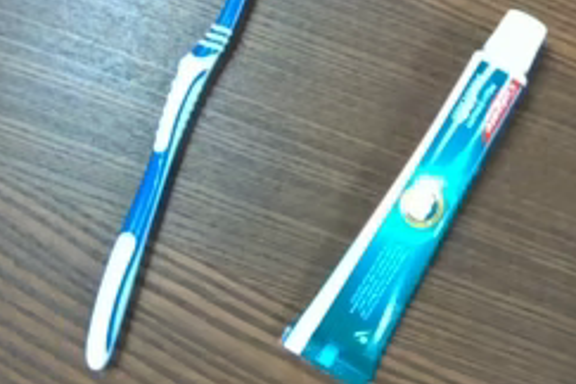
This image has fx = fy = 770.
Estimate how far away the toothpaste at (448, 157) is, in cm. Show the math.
True size ≈ 14.4 cm
Endpoints: (320, 369), (533, 19)
Size in the image = √((533 - 320)² + (369 - 19)²) = 410 px
Depth = focal length × true size / size in the image = 770 × 14.4 / 410 = 27.0 cm
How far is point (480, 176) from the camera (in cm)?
28.3
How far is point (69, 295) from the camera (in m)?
0.278
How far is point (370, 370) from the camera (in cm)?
27.1
